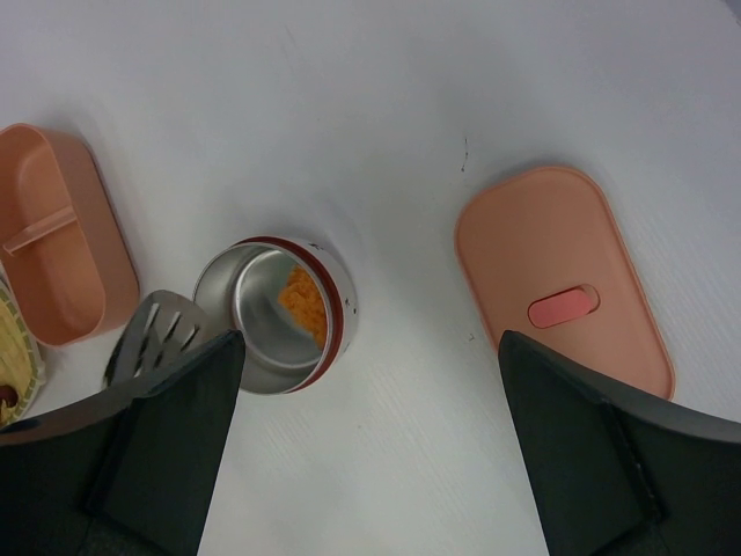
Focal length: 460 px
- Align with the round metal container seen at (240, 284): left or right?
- left
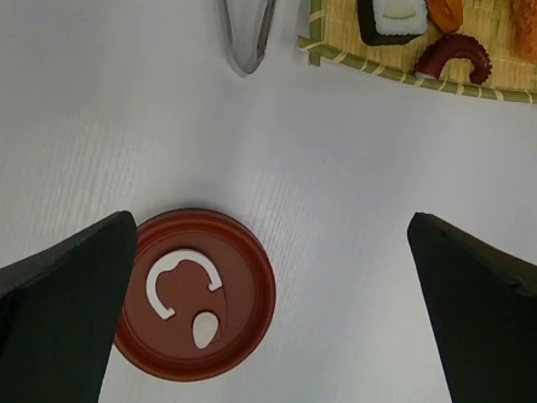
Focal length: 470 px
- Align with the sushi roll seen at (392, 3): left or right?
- right
